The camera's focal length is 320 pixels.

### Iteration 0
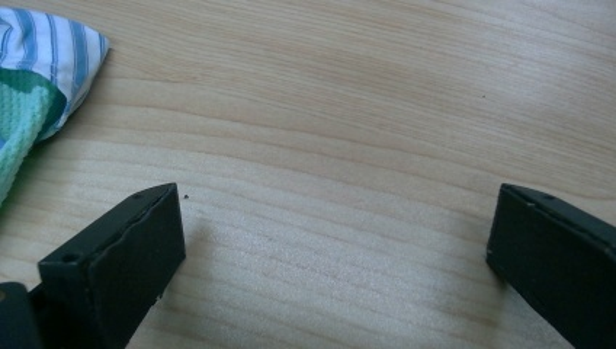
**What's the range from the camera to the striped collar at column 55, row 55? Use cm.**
The striped collar at column 55, row 55 sits about 11.1 centimeters away.


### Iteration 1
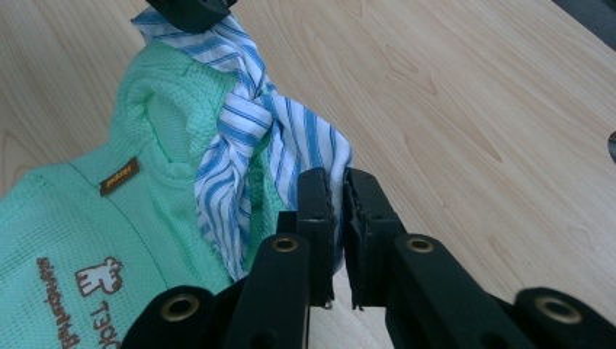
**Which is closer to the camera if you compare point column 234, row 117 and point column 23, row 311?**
Point column 234, row 117, by the look of it.

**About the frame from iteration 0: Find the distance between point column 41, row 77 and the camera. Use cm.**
Maybe 10.6 centimeters.


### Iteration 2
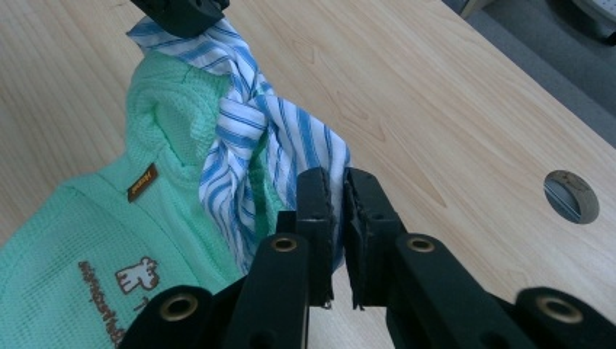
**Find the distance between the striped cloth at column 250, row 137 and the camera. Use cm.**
Roughly 10.0 centimeters.

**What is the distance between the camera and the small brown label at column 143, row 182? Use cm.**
It's about 21.1 centimeters away.

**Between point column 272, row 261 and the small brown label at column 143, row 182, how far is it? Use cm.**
roughly 18.1 centimeters

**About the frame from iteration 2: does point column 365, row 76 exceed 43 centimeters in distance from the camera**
No.


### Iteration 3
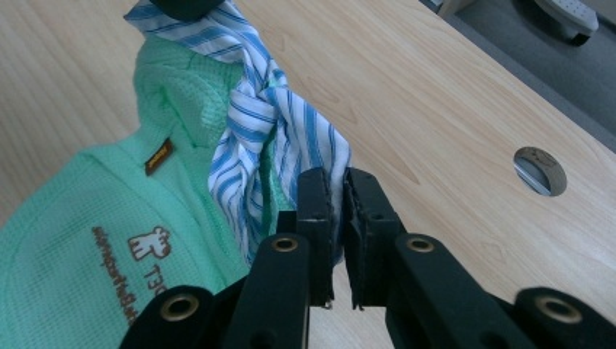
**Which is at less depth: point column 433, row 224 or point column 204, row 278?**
Point column 204, row 278.

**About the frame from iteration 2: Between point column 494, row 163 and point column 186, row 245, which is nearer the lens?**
Point column 186, row 245, I think.

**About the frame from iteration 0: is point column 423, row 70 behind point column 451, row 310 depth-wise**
Yes.

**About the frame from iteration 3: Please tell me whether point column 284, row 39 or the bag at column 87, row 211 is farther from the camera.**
Point column 284, row 39 is farther.

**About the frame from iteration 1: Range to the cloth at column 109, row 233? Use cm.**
It's about 19.3 centimeters away.

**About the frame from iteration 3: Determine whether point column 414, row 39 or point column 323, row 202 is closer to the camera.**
Point column 323, row 202 is closer.

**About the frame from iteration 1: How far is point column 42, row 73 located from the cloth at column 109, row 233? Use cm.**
~13.8 centimeters

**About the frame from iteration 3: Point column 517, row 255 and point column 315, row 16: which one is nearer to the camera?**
Point column 517, row 255, by the look of it.

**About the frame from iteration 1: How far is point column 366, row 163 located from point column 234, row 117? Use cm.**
Around 14.4 centimeters, point to point.

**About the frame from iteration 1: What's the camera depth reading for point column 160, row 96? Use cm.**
Around 13.6 centimeters.

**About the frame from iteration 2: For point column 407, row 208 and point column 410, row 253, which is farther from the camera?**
Point column 407, row 208, I'd say.

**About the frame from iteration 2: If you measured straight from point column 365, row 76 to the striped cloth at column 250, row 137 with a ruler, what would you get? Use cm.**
That's roughly 22.1 centimeters.

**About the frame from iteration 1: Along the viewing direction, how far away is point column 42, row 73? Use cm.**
The camera is 23.1 centimeters from point column 42, row 73.

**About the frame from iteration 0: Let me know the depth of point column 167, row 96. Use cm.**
It's roughly 12.2 centimeters from the lens.

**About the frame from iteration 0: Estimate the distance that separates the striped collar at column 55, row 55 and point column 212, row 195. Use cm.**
Somewhere around 7.6 centimeters.

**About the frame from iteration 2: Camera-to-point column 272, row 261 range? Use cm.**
Depth: 6.3 centimeters.

